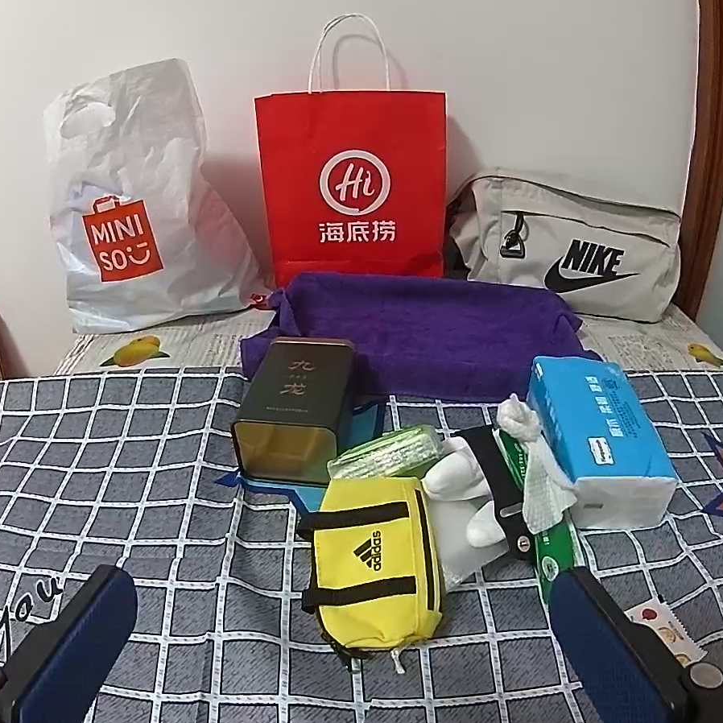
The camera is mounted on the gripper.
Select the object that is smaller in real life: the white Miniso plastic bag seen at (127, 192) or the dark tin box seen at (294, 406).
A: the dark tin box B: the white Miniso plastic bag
A

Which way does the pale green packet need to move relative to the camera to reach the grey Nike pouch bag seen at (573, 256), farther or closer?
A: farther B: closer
A

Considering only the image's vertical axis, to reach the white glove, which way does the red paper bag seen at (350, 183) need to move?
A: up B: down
B

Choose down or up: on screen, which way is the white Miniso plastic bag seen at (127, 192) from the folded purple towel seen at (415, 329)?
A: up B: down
A

